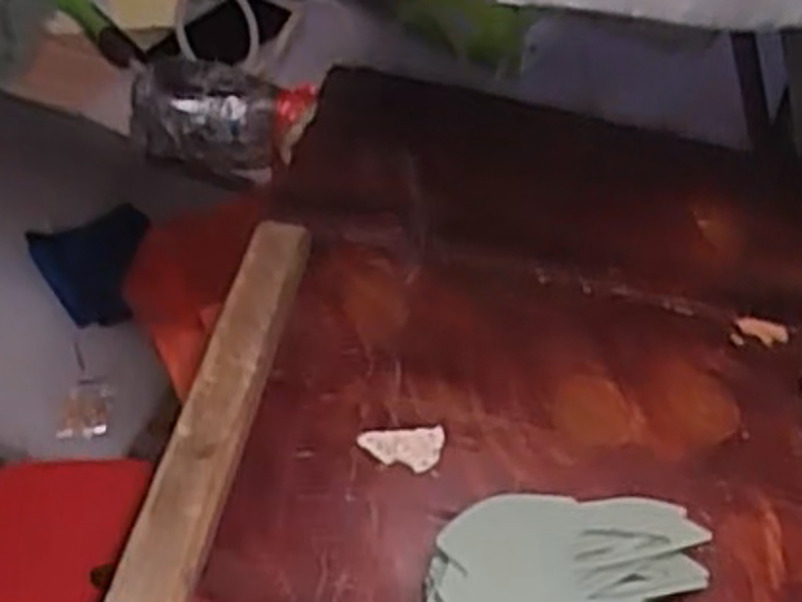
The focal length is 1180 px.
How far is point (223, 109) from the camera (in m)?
0.850
